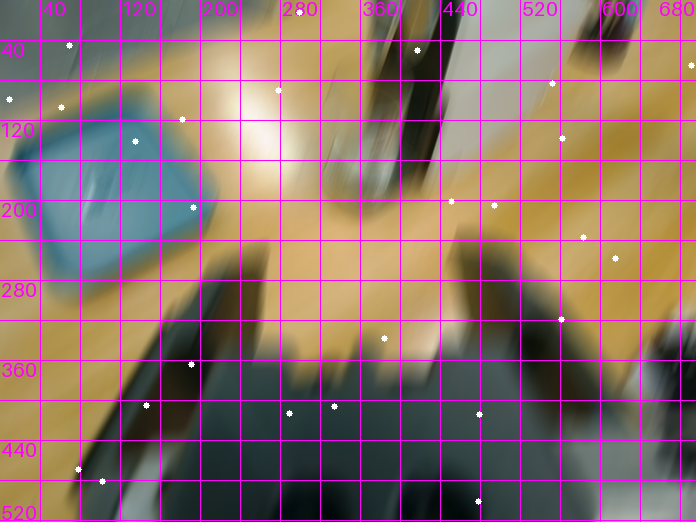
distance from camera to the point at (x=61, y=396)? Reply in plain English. The depth is 10.7 in.
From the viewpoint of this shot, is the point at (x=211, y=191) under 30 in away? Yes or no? Yes
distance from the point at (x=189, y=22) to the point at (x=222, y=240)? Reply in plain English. ~82.2 in
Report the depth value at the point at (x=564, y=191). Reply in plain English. I'd say 15.2 in.
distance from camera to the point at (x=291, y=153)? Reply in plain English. It's about 15.5 in away.
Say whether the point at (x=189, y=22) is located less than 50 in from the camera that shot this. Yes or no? No
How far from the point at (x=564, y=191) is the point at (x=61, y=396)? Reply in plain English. Roughly 21.9 in in a straight line.
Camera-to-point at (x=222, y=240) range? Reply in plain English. Its depth is about 13.4 in.
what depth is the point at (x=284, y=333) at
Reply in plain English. 11.9 in or so.
